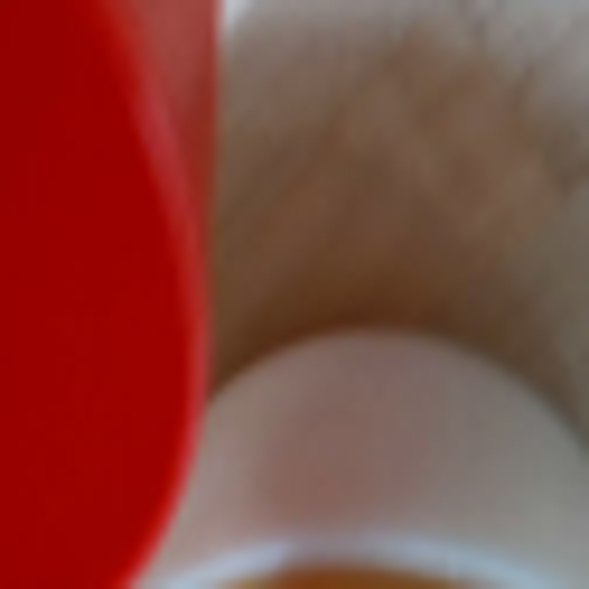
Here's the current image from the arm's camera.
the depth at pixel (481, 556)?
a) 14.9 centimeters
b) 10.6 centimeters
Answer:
a) 14.9 centimeters
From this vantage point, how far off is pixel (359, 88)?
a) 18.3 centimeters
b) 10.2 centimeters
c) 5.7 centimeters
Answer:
a) 18.3 centimeters
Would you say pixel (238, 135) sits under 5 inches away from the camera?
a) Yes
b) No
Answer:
b) No
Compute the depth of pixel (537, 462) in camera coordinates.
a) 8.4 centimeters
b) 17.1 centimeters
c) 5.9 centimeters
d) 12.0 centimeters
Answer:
b) 17.1 centimeters
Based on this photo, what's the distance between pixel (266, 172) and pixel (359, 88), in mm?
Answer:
20 millimeters.
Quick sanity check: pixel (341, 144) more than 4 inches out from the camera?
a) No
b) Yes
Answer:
b) Yes
